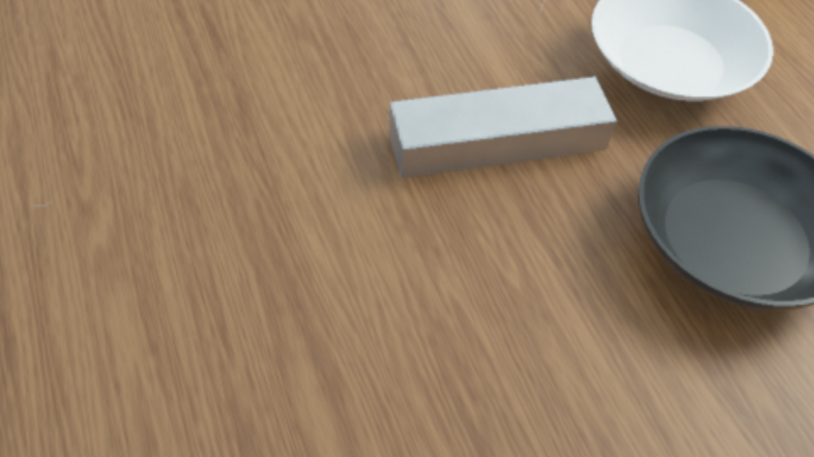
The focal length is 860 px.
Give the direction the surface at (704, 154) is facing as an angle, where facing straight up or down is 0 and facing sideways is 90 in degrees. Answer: 48
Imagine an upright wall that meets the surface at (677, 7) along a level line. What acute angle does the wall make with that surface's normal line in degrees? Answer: 44
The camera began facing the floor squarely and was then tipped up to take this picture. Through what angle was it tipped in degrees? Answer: 36
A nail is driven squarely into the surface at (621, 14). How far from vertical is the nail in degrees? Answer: 44
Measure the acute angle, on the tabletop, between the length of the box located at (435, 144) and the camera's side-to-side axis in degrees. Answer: 12
